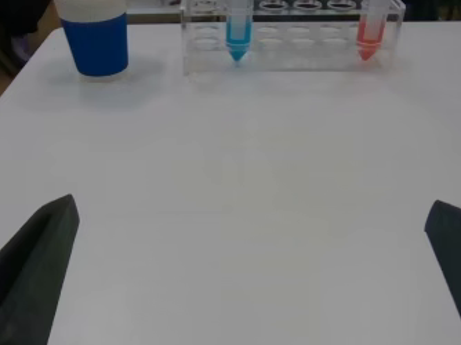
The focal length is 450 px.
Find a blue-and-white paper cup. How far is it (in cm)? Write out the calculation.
Position in the image: (90, 3)
Edge pixels: (65, 31), (126, 28)
Size in pixels = sqrt((126 - 65)^2 + (31 - 28)^2) = 61 px
Physical size: about 6.2 cm
Depth = focal length * physical size / size in pixels = 450 * 6.2 / 61 = 45.7 cm
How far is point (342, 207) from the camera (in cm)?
33.7
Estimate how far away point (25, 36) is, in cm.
218.3
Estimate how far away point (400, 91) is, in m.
0.475
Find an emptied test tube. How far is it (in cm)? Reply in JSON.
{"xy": [378, 8], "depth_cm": 46.6}
